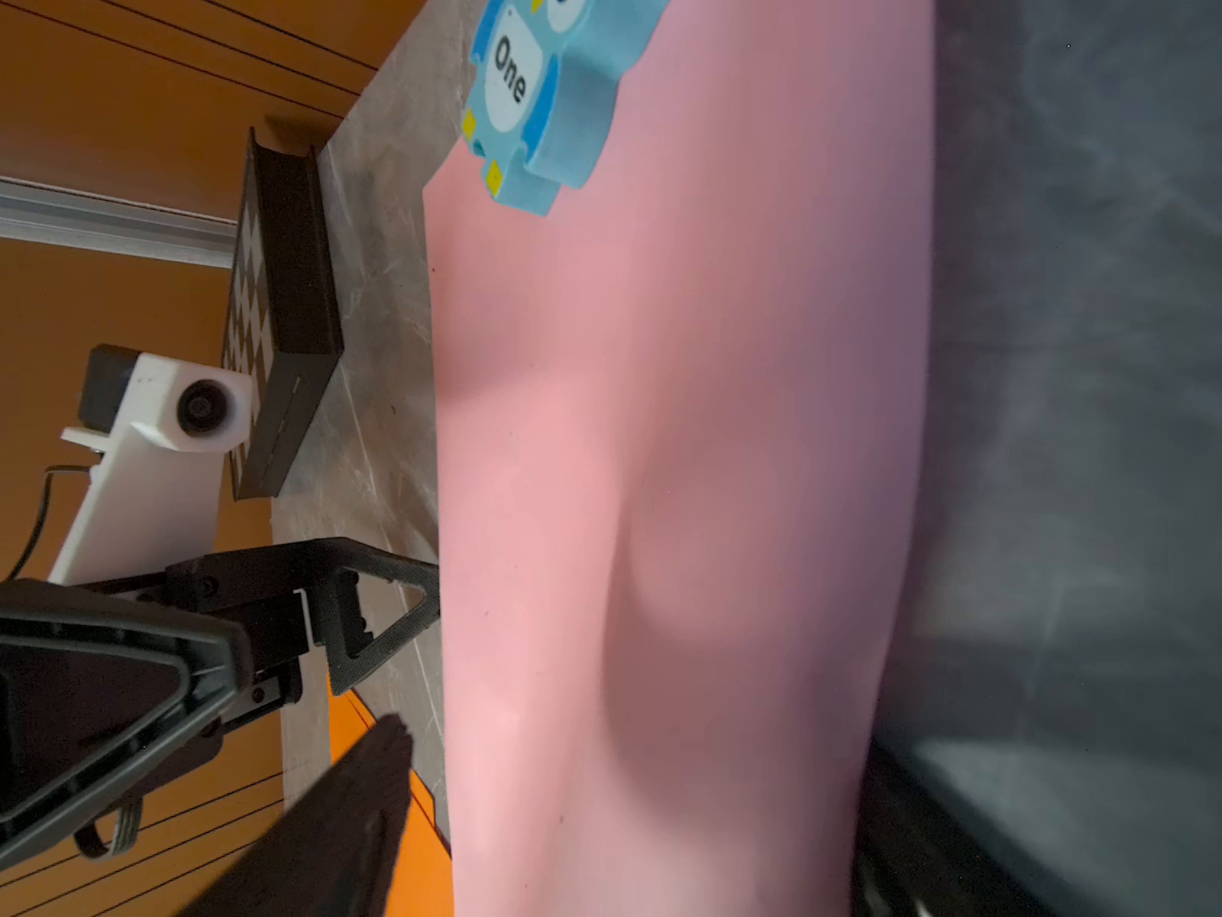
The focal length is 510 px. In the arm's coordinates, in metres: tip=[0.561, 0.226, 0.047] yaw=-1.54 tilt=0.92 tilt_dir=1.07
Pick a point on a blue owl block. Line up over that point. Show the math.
Blue owl block: pixel (551, 55)
Where the gripper would land: (722, 684)
Error right in the picture ~ -0.041 m
Error up in the picture ~ 0.139 m
Picture right, in the arm's axes = (cos(yaw), sin(yaw)) = (cos(-1.54), sin(-1.54)) = (0.031, -1.000)
Picture up, in the arm's axes = (-sin(yaw), cos(yaw)) = (1.000, 0.031)
Move = error right * picture right + error up * picture up = -0.041 * (0.031, -1.000) + 0.139 * (1.000, 0.031) = (0.138, 0.045) m
Target = tip + move = (0.561, 0.226) + (0.138, 0.045) = (0.699, 0.271) m
Distance to move = sqrt(0.138**2 + 0.045**2) = 0.145 m
Lined up before moving (within 0.02 m)? 0.145 >= 0.02, so no
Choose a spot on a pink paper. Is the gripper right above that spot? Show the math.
Pink paper: pixel (679, 338)
Where the gripper would land: (722, 684)
Error right in the picture ~ -0.011 m
Error up in the picture ~ 0.073 m
Picture right, in the arm's axes = (cos(yaw), sin(yaw)) = (cos(-1.54), sin(-1.54)) = (0.031, -1.000)
Picture up, in the arm's axes = (-sin(yaw), cos(yaw)) = (1.000, 0.031)
Move = error right * picture right + error up * picture up = -0.011 * (0.031, -1.000) + 0.073 * (1.000, 0.031) = (0.073, 0.013) m
Target = tip + move = (0.561, 0.226) + (0.073, 0.013) = (0.634, 0.239) m
Distance to move = sqrt(0.073**2 + 0.013**2) = 0.074 m
Lined up (within 0.02 m)? 0.074 >= 0.02, so no
